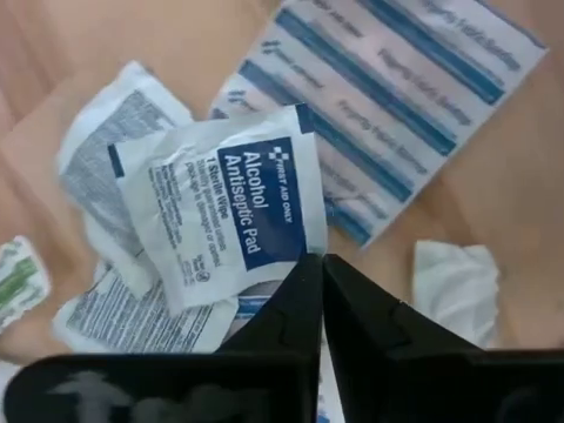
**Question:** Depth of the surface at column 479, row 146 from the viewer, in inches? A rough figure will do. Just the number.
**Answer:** 4

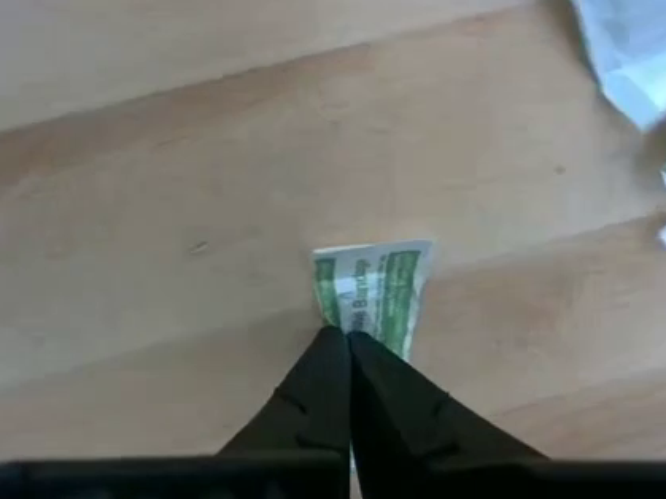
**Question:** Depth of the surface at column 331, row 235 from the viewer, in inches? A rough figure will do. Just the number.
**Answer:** 4

